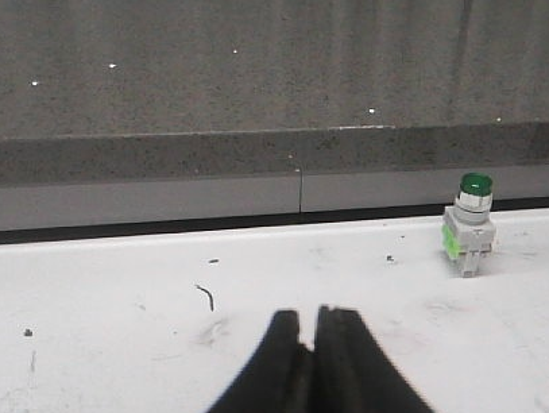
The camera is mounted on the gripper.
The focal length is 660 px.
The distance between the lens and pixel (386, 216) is 58 cm.
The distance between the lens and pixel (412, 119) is 54 cm.
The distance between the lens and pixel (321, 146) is 53 cm.
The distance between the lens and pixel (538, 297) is 50 cm.
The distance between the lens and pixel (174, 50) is 67 cm.
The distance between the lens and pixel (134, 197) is 54 cm.
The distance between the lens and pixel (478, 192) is 48 cm.
